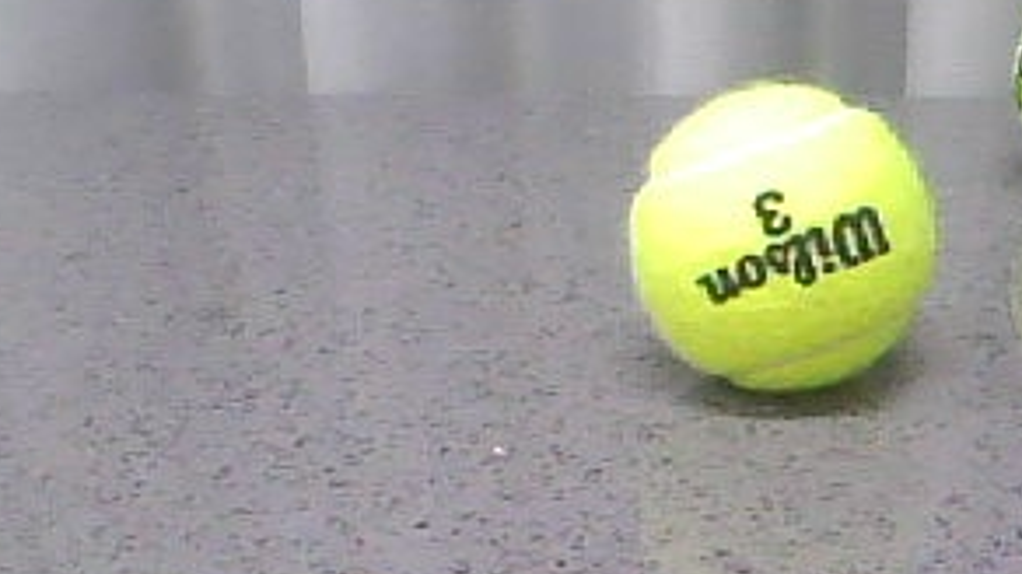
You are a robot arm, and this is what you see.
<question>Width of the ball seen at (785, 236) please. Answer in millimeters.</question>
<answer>67 mm</answer>
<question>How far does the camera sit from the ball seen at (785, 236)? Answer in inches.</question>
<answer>14.1 in</answer>
